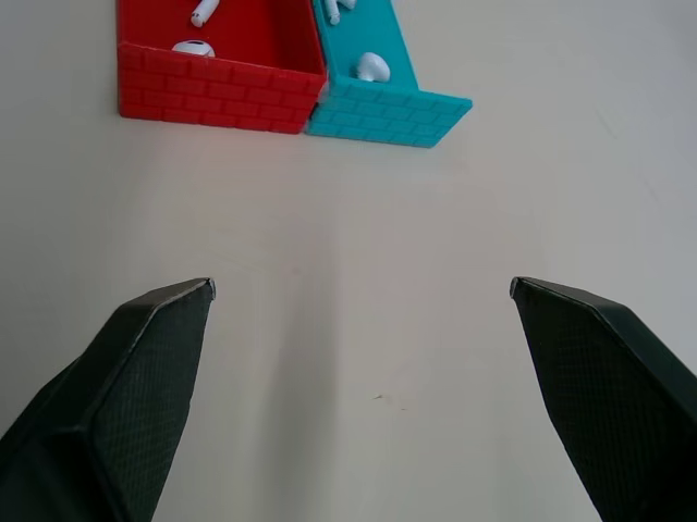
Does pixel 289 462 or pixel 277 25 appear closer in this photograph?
pixel 289 462

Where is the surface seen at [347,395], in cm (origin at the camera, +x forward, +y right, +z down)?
(16.5, 0.2, 5.2)

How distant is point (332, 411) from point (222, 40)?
0.183 metres

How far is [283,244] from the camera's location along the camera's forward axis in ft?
0.592

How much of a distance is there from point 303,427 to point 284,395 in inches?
0.52

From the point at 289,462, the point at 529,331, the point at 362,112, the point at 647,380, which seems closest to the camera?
the point at 647,380

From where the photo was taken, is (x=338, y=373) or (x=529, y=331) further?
(x=338, y=373)

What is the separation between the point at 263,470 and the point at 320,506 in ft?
0.077

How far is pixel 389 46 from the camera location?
25.5cm

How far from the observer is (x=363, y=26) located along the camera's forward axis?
0.254 m

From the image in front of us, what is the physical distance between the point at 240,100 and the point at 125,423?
0.499ft

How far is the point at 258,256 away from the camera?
174mm

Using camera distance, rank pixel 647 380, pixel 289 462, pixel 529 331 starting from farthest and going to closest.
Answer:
pixel 289 462, pixel 529 331, pixel 647 380

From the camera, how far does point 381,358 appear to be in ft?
0.578

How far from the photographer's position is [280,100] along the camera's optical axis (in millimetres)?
186

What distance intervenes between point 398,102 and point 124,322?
0.570 feet

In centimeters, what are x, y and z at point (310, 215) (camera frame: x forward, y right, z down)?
(19.2, -1.4, -2.0)

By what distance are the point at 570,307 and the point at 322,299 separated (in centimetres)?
11.1

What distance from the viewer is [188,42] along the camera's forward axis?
0.615 feet

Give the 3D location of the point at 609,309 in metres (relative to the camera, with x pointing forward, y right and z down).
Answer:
(0.072, 0.046, 0.008)

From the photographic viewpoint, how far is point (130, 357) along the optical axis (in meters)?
0.062

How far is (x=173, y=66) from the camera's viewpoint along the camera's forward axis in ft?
0.529
